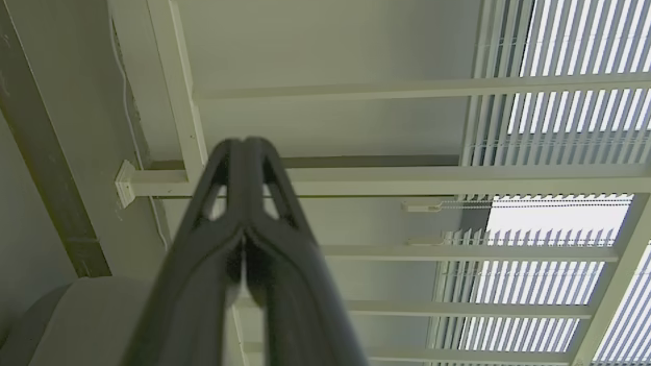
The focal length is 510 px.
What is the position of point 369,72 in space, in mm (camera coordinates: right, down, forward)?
(92, -235, 1099)

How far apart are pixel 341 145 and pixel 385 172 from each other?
22.3 centimetres

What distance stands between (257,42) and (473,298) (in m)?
0.765

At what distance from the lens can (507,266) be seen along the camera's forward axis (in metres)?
1.208

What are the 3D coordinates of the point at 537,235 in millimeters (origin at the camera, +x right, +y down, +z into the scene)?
(444, 106, 1198)

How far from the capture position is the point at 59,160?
74.5 centimetres

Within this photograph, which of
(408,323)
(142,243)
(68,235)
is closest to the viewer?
(68,235)

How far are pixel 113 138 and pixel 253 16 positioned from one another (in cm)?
37.5

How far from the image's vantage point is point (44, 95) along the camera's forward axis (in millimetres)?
675

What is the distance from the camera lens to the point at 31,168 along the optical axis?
0.751 metres

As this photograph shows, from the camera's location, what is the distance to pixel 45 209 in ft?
2.639

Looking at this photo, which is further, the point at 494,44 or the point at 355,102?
the point at 355,102

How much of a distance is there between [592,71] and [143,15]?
808mm

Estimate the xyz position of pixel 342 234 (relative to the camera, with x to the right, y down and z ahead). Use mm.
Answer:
(36, 122, 1287)

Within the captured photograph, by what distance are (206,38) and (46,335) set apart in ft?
2.147

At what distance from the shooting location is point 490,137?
1.029 metres

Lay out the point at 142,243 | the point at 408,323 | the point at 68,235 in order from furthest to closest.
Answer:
the point at 408,323, the point at 142,243, the point at 68,235

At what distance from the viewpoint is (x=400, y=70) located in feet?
3.600

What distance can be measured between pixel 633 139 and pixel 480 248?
34.8cm

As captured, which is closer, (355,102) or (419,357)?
(355,102)

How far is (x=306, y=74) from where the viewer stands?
3.600 ft

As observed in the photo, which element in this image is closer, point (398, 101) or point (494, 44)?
point (494, 44)

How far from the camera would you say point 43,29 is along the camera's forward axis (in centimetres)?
66.4
